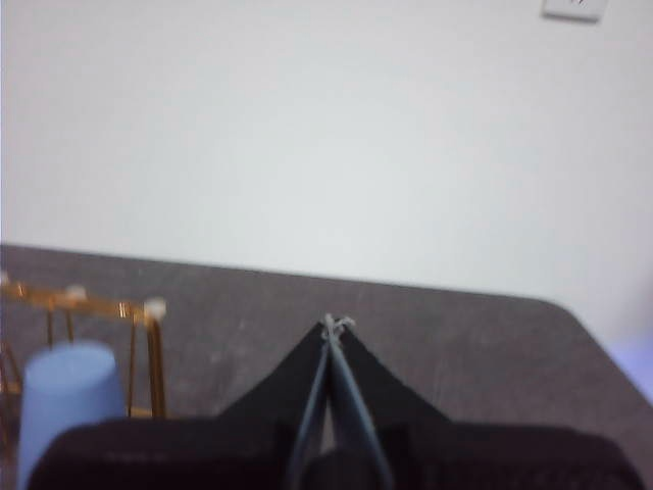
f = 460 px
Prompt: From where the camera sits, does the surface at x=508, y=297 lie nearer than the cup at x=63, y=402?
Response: no

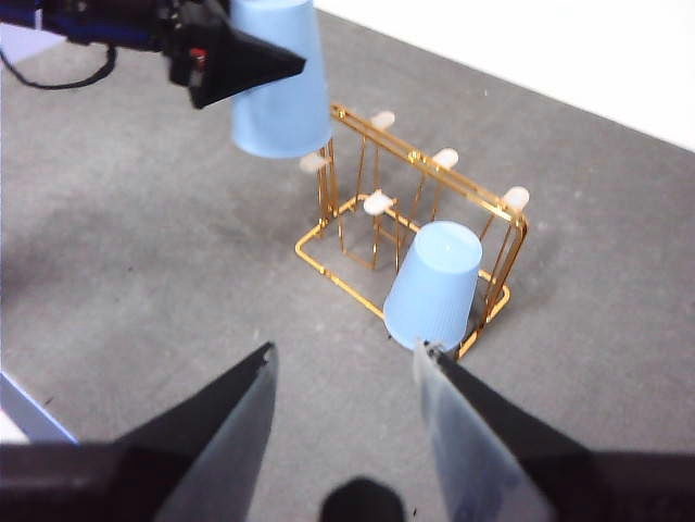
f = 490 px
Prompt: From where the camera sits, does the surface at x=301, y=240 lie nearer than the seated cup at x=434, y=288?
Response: no

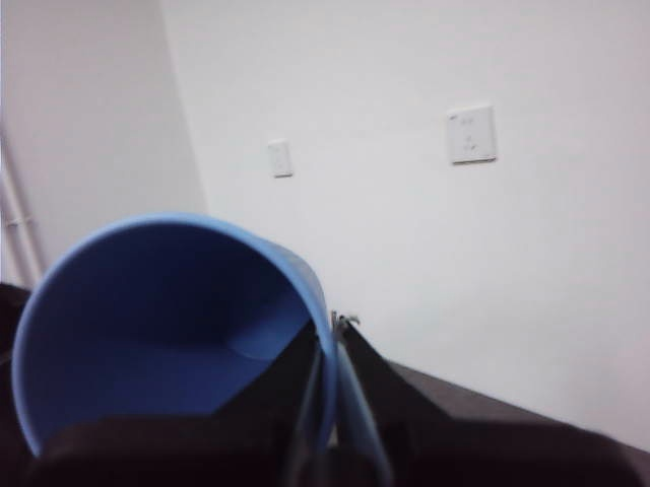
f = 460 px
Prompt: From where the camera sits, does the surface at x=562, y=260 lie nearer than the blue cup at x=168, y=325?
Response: no

